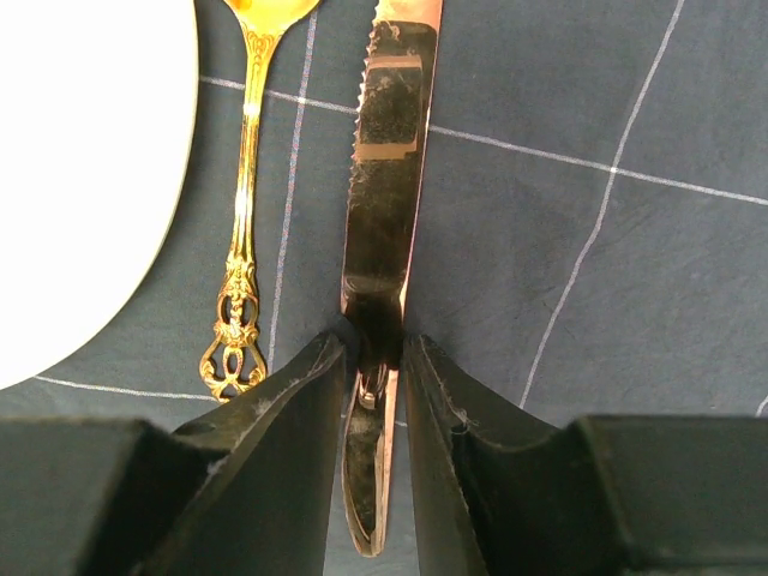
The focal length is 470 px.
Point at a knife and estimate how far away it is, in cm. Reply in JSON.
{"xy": [396, 89], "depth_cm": 12.0}
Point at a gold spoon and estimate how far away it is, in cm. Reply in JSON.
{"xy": [265, 21], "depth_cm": 11.2}
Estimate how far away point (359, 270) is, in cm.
13.8
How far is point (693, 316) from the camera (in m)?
0.151
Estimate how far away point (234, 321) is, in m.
0.143
